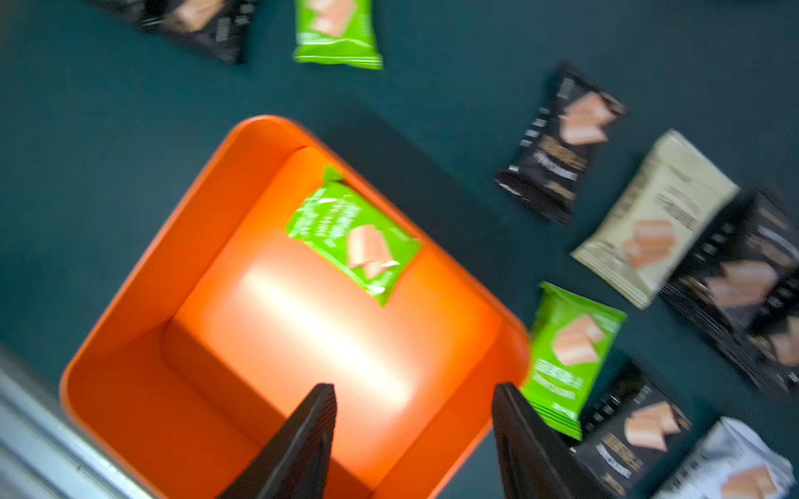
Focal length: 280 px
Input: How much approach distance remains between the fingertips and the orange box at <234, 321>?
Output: 96 millimeters
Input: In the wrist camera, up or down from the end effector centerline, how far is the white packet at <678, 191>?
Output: up by 37 millimeters
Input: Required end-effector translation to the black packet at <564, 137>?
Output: right by 105 millimeters, then up by 66 millimeters, then forward by 131 millimeters
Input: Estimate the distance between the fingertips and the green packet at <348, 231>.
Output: 108 millimeters
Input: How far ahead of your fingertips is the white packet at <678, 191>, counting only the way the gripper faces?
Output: 115 millimeters
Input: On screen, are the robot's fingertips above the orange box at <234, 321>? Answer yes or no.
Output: no
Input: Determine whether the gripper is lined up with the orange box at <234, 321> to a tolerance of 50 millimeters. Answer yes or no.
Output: no
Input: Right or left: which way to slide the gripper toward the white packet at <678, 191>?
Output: right
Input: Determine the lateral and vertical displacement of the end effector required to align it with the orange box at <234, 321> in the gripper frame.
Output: left by 123 millimeters, then down by 48 millimeters
